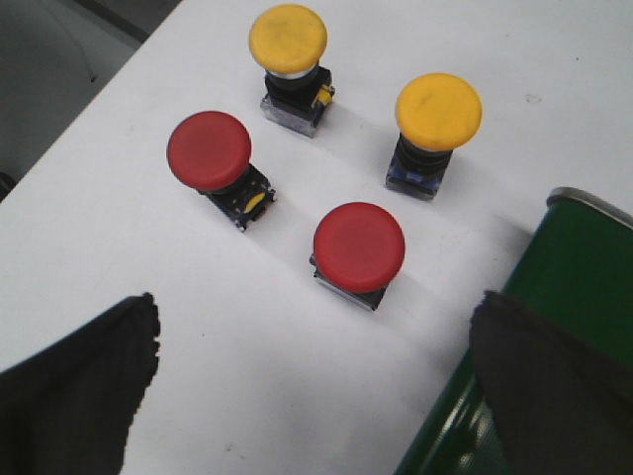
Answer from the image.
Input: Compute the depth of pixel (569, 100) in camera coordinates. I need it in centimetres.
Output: 29.4cm
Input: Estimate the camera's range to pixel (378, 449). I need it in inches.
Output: 9.6in
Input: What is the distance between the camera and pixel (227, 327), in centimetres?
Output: 26.7cm
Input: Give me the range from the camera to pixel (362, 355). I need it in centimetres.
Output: 25.8cm
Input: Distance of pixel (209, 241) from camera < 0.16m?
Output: No
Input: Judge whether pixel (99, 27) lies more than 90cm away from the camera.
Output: Yes
